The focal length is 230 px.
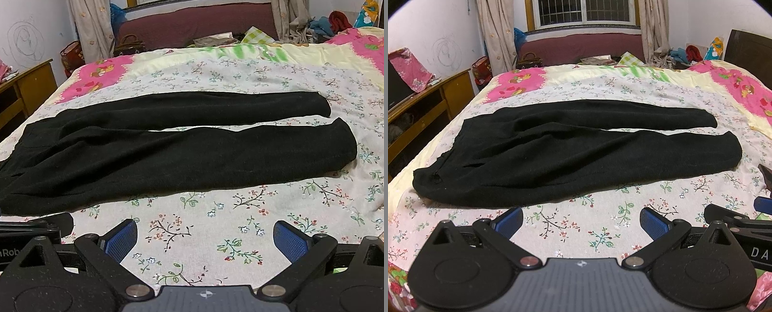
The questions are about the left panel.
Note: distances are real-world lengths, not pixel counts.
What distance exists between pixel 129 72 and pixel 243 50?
1.412 ft

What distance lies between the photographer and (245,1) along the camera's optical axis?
1755 millimetres

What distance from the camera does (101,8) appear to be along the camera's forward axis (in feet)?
5.734

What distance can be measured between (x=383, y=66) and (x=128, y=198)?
969 millimetres

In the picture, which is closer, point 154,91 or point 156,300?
point 156,300

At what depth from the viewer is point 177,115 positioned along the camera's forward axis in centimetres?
45.6

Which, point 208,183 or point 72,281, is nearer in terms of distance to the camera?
point 72,281

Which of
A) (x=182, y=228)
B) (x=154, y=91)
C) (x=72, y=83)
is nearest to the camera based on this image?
(x=182, y=228)

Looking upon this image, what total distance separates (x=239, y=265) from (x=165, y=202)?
127 millimetres

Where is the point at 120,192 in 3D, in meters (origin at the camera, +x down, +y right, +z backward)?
(0.050, -0.099, -0.307)

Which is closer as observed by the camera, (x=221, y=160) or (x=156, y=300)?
(x=156, y=300)

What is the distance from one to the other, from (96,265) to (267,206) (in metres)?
0.237

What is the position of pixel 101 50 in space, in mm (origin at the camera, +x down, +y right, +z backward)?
(-1020, -880, -1940)

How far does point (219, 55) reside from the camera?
76.3cm

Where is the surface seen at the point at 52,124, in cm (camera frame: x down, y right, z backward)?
(-8.9, -38.4, -54.6)

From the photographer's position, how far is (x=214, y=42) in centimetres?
180.3

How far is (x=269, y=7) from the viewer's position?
66.50 inches

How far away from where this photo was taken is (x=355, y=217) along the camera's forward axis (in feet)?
0.703

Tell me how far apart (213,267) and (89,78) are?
3.268 ft

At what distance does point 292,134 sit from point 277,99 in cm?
13.8

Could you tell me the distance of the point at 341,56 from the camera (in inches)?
28.38

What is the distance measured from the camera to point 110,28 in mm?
1875

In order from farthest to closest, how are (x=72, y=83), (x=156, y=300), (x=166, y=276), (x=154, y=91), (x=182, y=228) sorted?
(x=72, y=83) → (x=154, y=91) → (x=182, y=228) → (x=166, y=276) → (x=156, y=300)
